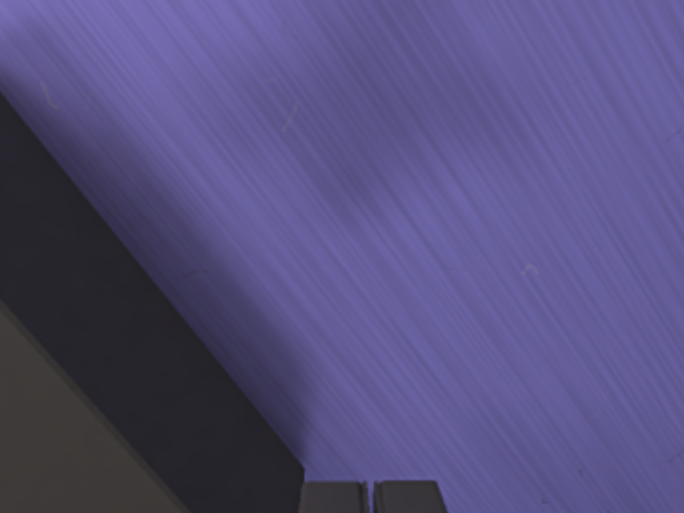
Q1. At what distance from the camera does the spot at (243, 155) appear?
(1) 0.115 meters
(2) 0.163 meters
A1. (2)

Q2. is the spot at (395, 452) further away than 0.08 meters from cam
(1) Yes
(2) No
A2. (1)

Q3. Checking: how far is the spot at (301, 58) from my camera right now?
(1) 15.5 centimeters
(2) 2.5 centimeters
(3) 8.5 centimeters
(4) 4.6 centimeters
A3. (1)

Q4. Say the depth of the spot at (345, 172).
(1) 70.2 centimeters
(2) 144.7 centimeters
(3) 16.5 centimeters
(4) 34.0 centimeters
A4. (3)

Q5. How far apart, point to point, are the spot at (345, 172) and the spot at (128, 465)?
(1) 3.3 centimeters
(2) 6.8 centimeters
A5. (2)

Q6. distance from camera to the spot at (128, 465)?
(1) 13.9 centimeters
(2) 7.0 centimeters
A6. (1)

